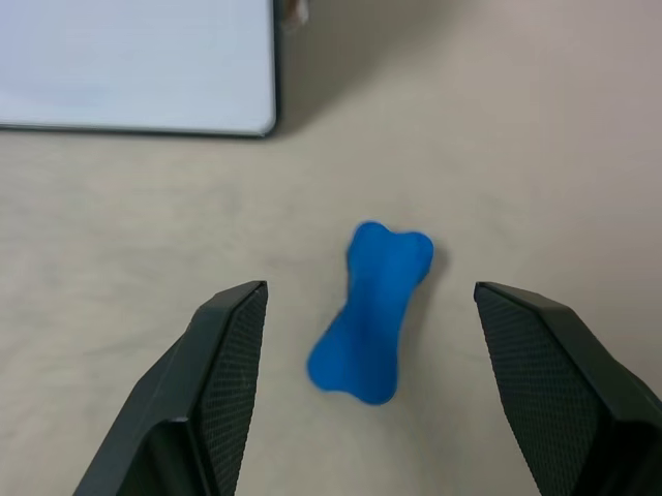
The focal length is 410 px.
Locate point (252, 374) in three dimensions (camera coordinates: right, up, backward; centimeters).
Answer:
(-1.6, -2.7, -8.7)

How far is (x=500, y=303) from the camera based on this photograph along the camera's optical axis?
0.09 m

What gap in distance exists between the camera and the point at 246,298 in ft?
0.28

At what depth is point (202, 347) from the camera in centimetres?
6.7

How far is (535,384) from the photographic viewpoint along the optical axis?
2.94 inches

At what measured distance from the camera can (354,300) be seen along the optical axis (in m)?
0.17

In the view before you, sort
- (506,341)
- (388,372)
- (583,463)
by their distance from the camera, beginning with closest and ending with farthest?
(583,463) → (506,341) → (388,372)

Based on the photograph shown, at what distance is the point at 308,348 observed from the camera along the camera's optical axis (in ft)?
0.55

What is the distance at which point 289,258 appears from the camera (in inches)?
7.28

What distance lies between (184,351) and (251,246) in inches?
4.77

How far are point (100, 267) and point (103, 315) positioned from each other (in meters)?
0.02

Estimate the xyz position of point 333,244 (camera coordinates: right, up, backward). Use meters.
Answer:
(0.004, 0.001, -0.190)

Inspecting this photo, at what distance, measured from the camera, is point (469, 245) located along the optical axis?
19.6cm

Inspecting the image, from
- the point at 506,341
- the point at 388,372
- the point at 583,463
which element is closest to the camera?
the point at 583,463

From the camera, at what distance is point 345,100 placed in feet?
0.73

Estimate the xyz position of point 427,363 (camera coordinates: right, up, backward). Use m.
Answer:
(0.043, -0.048, -0.170)

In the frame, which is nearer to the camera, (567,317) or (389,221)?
(567,317)

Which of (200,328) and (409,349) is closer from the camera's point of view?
(200,328)

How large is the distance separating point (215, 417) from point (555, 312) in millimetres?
63

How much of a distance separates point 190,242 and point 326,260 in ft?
0.20

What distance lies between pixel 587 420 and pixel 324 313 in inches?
4.74

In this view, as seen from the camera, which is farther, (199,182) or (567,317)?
(199,182)

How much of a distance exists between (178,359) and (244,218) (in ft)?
0.43
